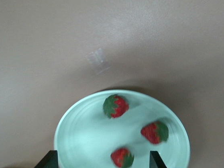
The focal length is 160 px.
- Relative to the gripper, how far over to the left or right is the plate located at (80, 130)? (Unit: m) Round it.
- Left by 0.04 m.
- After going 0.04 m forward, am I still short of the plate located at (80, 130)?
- Yes.
